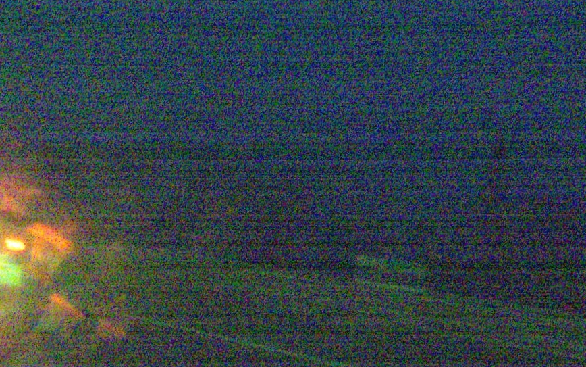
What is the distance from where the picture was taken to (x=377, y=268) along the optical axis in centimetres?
1259

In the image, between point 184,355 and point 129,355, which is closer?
point 129,355

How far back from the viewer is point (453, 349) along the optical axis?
38.3ft

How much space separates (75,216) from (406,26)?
2246 cm

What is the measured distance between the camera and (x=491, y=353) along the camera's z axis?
1173 centimetres

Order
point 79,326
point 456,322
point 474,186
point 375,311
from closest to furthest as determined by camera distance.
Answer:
point 79,326, point 456,322, point 375,311, point 474,186

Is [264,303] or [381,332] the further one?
[264,303]

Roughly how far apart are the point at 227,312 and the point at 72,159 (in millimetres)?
10473

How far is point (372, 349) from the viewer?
11.9 metres

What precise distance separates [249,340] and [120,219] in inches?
522

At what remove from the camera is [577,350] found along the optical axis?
35.1ft

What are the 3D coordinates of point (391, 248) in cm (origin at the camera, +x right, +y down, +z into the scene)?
(187, 119, 1254)

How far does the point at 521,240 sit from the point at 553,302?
77.3 inches

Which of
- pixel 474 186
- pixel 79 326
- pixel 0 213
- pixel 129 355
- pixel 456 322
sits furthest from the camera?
pixel 474 186

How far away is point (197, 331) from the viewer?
34.9 feet

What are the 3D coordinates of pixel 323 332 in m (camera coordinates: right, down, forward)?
(0.58, 2.81, 12.85)

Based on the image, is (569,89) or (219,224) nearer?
(569,89)

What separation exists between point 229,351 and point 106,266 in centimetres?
815

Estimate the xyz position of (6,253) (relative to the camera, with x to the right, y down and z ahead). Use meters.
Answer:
(-4.48, 1.06, 10.37)

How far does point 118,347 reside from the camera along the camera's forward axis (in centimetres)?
839

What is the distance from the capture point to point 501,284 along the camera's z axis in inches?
609

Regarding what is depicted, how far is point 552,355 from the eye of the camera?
10.9 meters

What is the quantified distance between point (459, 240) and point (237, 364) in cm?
901
